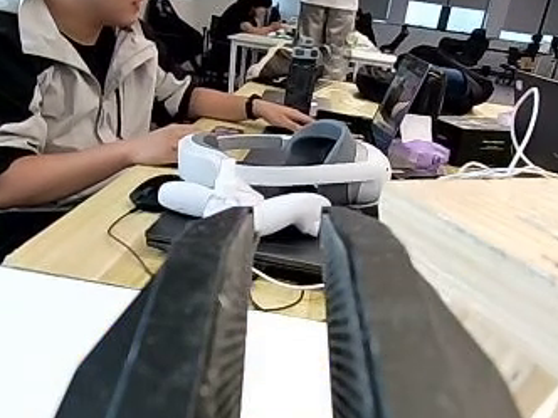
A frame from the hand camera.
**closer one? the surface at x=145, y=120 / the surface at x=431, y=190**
The surface at x=431, y=190.

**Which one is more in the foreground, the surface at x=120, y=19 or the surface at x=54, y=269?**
The surface at x=54, y=269.

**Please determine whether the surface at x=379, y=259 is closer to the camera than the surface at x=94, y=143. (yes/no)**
Yes.

